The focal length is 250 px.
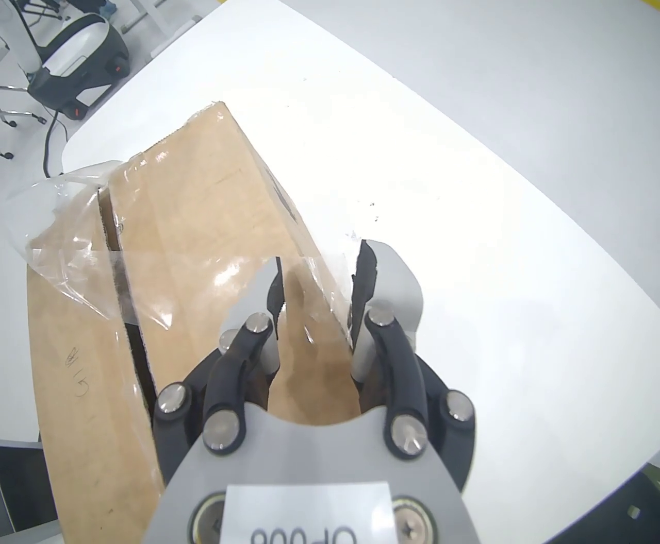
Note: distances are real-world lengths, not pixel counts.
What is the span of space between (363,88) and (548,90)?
108.1 cm

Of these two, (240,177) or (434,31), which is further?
(434,31)

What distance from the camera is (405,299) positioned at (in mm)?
90

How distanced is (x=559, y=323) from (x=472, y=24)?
1489 mm

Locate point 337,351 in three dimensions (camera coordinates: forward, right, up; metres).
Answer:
(0.124, 0.009, -0.043)

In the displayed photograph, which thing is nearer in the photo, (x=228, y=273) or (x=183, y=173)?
(x=228, y=273)

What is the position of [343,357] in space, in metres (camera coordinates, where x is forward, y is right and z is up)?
(0.122, 0.012, -0.046)

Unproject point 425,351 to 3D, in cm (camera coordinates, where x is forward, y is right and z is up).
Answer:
(25.4, 11.1, -9.0)

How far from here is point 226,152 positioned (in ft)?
0.569

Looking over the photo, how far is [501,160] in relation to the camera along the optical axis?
27.1 centimetres

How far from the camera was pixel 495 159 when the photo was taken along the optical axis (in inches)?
10.75

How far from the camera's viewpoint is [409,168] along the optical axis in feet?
0.992

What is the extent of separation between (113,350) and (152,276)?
5.5cm

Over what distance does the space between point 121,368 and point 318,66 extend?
0.467 meters

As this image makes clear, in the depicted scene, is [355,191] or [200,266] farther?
[355,191]

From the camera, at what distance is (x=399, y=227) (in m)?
0.290

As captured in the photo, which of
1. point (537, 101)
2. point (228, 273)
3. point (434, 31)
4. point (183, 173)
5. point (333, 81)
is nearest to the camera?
point (228, 273)

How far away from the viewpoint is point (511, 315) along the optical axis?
9.36 inches

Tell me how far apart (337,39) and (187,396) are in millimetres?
522

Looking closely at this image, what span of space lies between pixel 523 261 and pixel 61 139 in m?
2.562

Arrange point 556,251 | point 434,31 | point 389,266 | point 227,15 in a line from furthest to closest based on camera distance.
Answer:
point 434,31 > point 227,15 > point 556,251 > point 389,266

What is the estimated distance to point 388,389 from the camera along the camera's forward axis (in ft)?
0.213

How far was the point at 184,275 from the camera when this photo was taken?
0.159 metres
